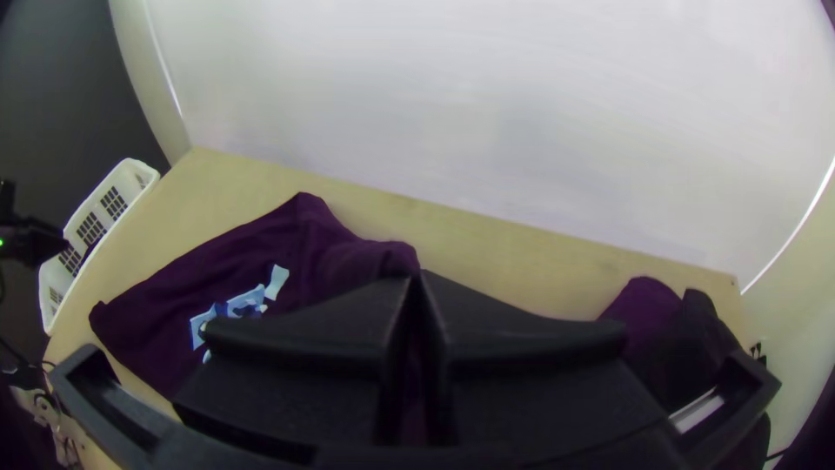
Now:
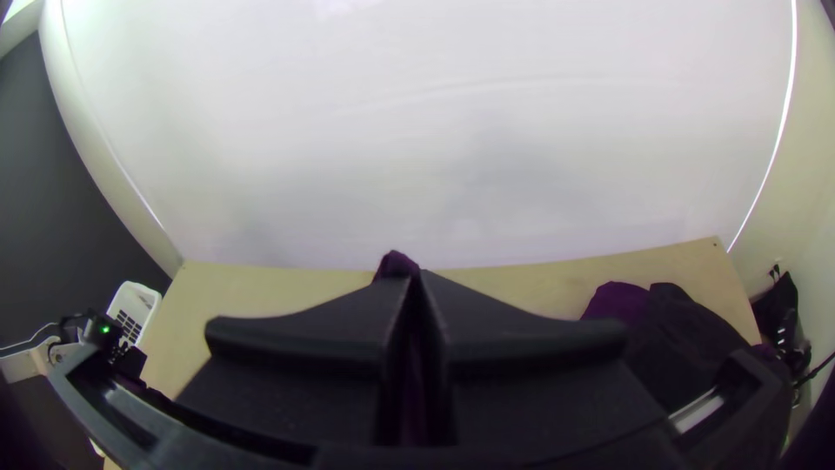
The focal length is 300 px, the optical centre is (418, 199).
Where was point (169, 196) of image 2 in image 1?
[196, 79]
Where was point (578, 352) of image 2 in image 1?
on the gripper
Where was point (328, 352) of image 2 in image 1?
on the gripper
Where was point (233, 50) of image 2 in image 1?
out of view
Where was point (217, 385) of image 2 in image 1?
on the gripper
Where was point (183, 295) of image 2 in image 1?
[181, 183]
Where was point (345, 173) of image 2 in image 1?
[400, 89]
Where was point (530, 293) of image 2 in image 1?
[562, 265]
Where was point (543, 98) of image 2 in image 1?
[624, 77]
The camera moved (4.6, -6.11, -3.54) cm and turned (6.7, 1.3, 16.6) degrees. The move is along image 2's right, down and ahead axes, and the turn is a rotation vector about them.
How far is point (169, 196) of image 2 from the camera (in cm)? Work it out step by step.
Match in image 1: (196, 79)
Lens distortion: too large to triangulate
Estimated depth ≈ 65.8 cm
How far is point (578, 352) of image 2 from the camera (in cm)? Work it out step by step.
Match in image 1: it moves with the camera, so can't triangulate
Estimated depth ≈ 3.6 cm
